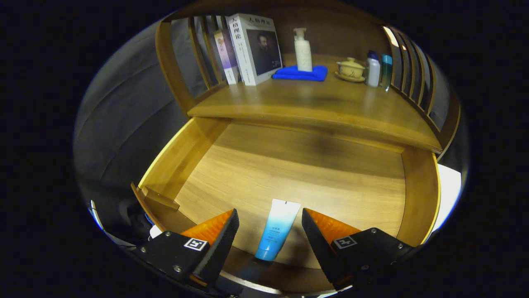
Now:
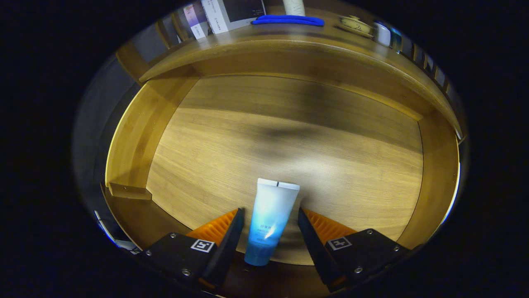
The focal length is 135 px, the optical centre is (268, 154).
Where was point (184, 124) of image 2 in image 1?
[219, 159]
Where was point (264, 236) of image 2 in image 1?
[274, 236]
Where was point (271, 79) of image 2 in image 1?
[286, 132]
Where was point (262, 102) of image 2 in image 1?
[279, 150]
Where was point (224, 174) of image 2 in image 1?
[249, 195]
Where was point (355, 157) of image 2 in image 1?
[341, 186]
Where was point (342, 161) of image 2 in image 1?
[331, 189]
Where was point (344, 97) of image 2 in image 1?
[336, 145]
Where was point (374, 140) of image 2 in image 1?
[357, 174]
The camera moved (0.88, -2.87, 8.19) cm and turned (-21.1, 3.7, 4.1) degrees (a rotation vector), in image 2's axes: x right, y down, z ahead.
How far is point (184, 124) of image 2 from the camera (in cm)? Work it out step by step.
Match in image 1: (219, 159)
Lens distortion: too large to triangulate
Estimated depth ≈ 19.5 cm
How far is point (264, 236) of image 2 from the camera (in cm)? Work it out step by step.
Match in image 1: (274, 236)
Lens distortion: too large to triangulate
Estimated depth ≈ 10.6 cm
